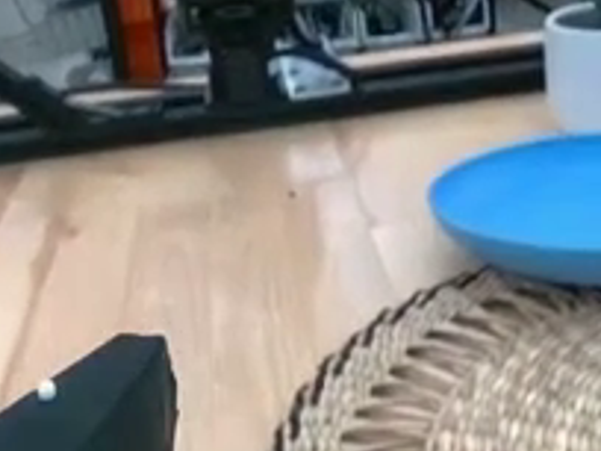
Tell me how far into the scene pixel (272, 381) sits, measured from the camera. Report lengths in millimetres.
424 mm
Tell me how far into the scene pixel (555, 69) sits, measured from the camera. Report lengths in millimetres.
666 mm
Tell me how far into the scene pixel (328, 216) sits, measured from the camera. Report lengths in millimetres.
582 mm
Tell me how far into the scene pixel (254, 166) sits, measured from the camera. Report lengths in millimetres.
680 mm
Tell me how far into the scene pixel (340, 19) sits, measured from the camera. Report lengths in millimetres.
2385 mm
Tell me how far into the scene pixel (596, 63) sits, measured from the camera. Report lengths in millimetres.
634 mm
